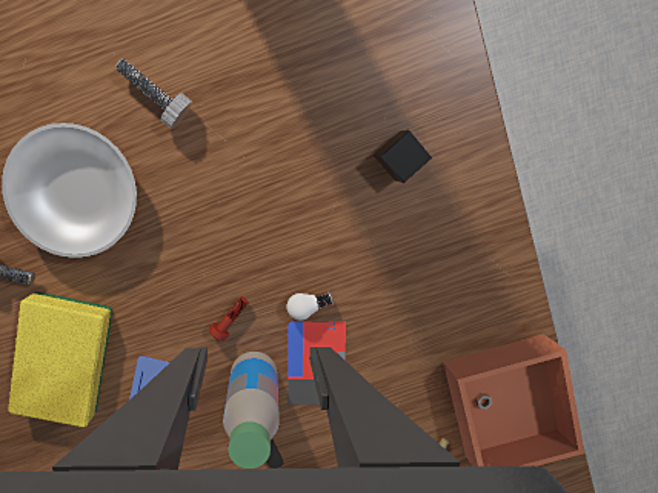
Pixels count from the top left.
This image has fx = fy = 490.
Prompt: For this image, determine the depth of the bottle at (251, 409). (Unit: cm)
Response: 36.2

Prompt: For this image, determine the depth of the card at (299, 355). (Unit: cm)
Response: 46.1

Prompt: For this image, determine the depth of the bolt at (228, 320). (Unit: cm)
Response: 43.2

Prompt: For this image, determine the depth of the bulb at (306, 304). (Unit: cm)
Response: 43.0

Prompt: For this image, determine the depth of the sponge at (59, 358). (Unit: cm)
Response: 40.5

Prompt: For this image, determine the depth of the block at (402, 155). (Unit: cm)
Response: 40.6

